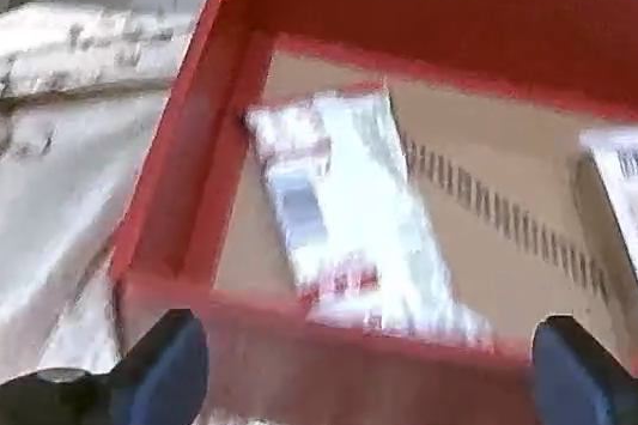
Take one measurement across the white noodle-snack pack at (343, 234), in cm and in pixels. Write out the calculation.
True size ≈ 5.4 cm
Edges: (288, 258), (422, 201)
Size in pixels = √((422 - 288)² + (258 - 201)²) = 146 px
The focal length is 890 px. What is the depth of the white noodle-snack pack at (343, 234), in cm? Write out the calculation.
Depth = focal length · true size / size in pixels = 890 · 5.4 / 146 = 32.9 cm
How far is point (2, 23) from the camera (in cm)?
36.8
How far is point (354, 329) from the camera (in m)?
0.225
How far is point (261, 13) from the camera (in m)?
0.385
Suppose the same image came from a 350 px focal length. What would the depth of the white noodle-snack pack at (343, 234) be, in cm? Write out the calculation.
Depth = focal length · true size / size in pixels = 350 · 5.4 / 146 = 12.9 cm
